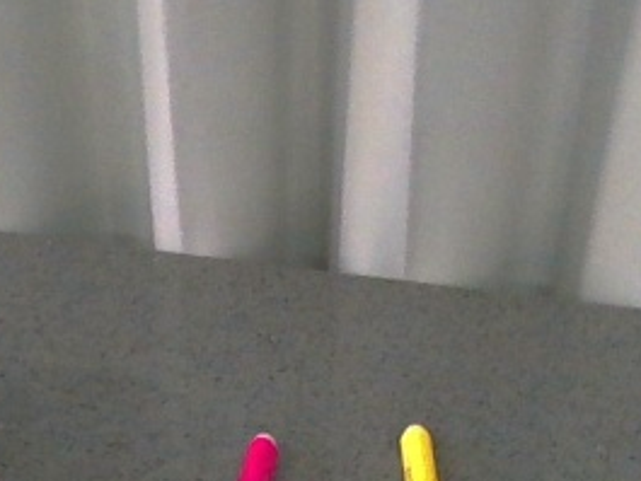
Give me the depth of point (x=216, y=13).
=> 58.3cm
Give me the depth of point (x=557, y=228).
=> 66.0cm
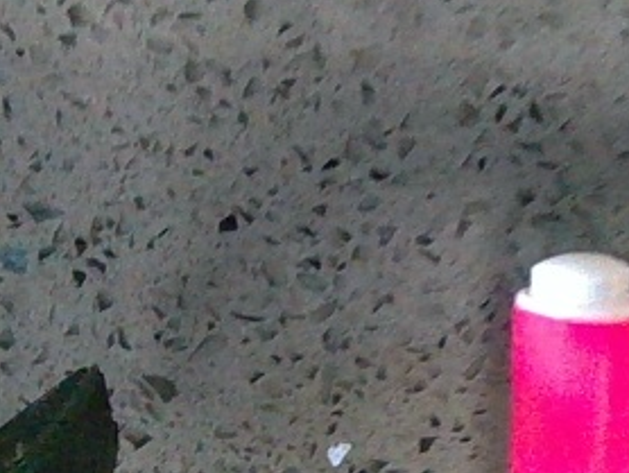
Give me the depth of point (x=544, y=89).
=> 10.7cm
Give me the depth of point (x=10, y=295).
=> 11.8cm
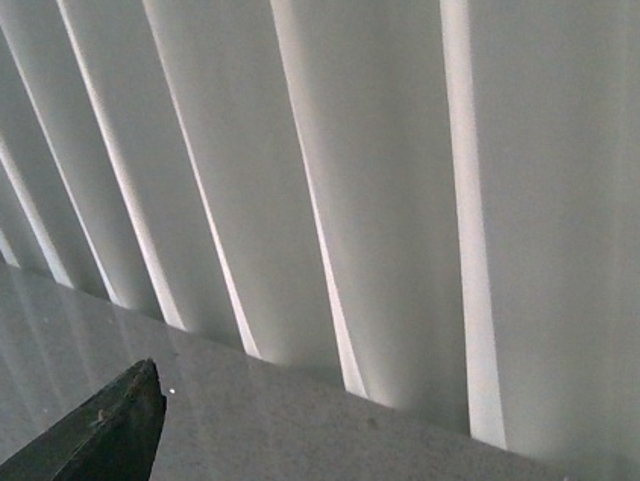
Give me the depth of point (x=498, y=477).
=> 47.0cm
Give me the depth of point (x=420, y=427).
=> 53.8cm
